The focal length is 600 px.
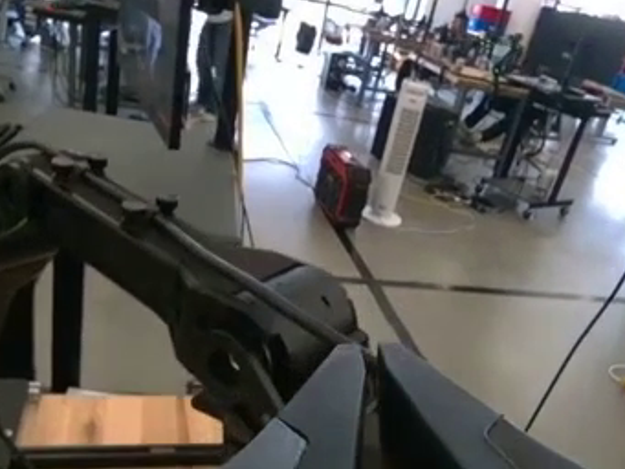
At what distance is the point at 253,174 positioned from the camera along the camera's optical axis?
4.251 m

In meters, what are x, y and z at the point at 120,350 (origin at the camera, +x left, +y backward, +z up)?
(0.740, -2.280, -0.449)

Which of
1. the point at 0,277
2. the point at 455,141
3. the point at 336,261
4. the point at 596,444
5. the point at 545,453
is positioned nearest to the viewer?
the point at 545,453

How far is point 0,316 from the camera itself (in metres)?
0.469

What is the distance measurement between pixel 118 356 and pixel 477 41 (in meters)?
3.999

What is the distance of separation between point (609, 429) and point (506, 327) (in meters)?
0.742

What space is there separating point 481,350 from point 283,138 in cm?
281.8

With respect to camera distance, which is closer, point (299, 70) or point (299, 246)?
point (299, 246)

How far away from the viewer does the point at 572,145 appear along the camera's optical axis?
4806 millimetres

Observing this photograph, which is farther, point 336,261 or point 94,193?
point 336,261

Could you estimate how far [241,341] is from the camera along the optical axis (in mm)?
261

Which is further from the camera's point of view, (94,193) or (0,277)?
(0,277)

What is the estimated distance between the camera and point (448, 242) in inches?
153.58

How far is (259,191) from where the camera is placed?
13.193ft

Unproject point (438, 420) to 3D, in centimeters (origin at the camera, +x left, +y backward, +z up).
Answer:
(-1.6, -7.5, -2.4)

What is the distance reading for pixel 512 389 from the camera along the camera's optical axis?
2.531 metres

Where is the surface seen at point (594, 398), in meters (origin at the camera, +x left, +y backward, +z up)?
(-1.255, -2.600, -0.730)

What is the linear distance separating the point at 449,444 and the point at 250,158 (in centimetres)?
453.6

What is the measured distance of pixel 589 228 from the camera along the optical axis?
4741 millimetres

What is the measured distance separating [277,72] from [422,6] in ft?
5.052

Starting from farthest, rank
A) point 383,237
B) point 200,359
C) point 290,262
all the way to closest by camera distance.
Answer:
point 383,237 → point 290,262 → point 200,359

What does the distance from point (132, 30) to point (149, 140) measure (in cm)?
31.9

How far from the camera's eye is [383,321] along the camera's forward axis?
284.4cm
